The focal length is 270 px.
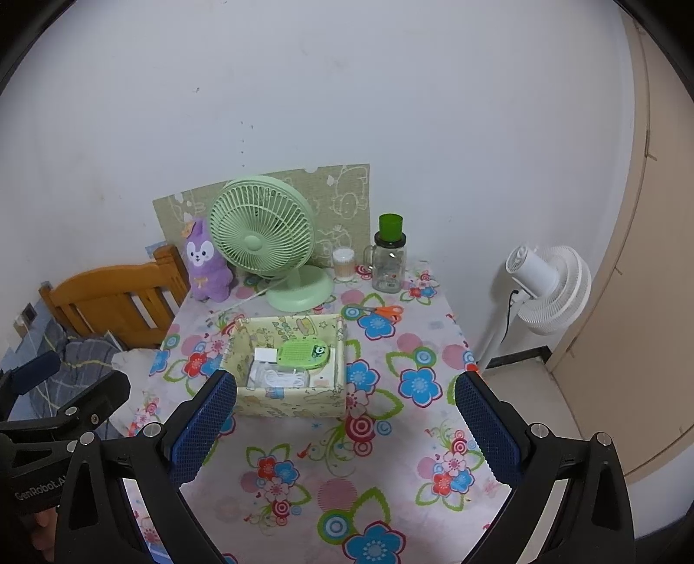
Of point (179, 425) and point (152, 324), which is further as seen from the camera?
point (152, 324)

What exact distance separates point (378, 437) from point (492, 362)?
115.4 centimetres

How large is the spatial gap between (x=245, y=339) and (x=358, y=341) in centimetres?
22.8

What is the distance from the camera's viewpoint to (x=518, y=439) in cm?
6.2

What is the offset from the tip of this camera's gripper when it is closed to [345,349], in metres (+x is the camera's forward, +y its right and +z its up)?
(0.402, 0.000, -0.069)

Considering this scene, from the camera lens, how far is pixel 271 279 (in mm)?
700

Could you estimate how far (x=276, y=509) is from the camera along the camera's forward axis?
29.4 cm

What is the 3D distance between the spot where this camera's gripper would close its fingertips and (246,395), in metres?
0.290

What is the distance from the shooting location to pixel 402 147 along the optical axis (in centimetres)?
56.2

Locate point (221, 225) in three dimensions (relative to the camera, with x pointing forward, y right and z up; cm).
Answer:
(43.8, -22.4, 13.0)

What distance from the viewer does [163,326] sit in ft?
2.735

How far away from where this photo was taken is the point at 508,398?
1120 millimetres

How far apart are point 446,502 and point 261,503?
27.8cm

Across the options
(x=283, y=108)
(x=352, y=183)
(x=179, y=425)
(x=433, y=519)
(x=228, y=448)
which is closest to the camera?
(x=179, y=425)

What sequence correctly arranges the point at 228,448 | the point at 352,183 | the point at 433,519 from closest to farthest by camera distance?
the point at 433,519
the point at 228,448
the point at 352,183

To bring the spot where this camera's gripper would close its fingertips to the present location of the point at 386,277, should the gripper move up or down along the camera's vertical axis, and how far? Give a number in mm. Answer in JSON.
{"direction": "up", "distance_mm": 82}

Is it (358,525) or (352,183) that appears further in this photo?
(352,183)

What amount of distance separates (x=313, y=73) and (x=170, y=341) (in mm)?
721

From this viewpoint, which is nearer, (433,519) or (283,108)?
(433,519)

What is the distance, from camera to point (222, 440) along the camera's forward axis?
0.382 meters

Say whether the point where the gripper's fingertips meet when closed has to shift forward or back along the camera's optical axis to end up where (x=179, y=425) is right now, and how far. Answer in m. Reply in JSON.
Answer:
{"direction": "back", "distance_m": 0.060}

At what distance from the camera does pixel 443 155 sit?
576 millimetres

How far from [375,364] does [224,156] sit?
0.589 metres

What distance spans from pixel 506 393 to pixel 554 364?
13.66 inches

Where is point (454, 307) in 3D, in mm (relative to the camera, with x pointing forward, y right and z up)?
(915, 399, -37)

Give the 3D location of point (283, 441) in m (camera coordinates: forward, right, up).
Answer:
(0.386, -0.100, -0.237)

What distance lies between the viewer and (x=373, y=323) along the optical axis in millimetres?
581
